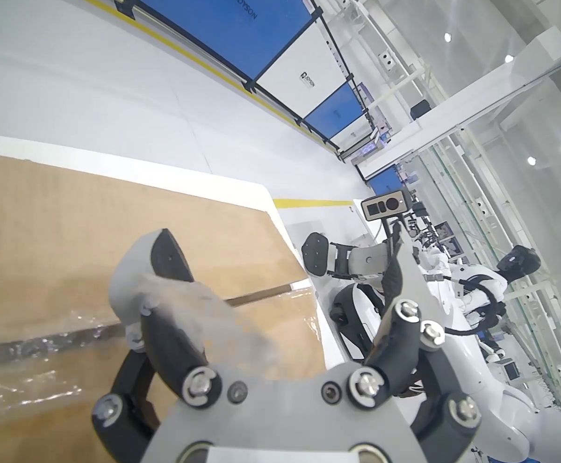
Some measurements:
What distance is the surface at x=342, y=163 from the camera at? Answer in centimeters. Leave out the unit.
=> 588.6
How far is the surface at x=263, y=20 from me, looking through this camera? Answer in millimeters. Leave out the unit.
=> 2131
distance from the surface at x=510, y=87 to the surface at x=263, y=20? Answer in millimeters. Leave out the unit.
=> 7115
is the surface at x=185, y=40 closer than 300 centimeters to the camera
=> Yes.
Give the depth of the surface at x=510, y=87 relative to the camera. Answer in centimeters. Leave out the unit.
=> 516.2
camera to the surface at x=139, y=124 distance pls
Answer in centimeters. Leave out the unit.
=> 126.5
